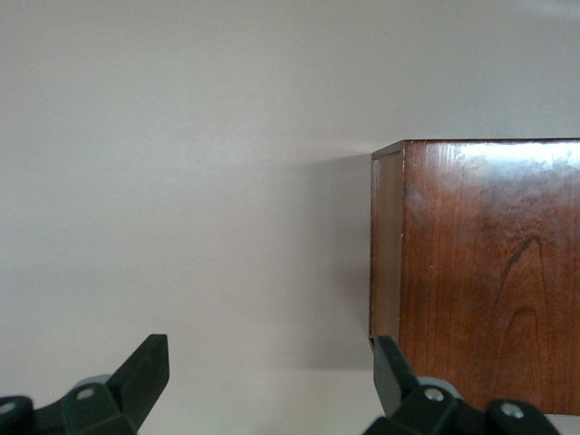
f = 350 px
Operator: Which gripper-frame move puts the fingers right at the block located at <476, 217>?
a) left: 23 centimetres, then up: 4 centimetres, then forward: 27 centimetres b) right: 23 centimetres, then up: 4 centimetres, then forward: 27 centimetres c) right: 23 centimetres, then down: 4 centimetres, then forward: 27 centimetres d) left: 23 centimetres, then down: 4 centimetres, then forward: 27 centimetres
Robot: b
